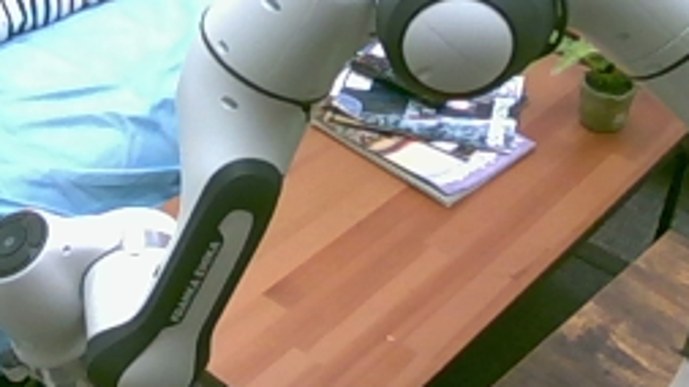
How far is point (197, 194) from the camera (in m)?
0.811
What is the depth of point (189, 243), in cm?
81.5
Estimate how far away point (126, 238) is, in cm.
92.3
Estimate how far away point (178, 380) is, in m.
0.874
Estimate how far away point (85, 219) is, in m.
0.931
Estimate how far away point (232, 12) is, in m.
0.784
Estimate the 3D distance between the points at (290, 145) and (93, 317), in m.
0.229
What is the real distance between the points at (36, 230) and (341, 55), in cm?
30.1
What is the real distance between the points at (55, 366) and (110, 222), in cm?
14.3
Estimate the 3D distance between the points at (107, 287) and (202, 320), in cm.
9.4
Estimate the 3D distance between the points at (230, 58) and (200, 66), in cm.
3.1
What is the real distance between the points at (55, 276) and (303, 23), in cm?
31.3
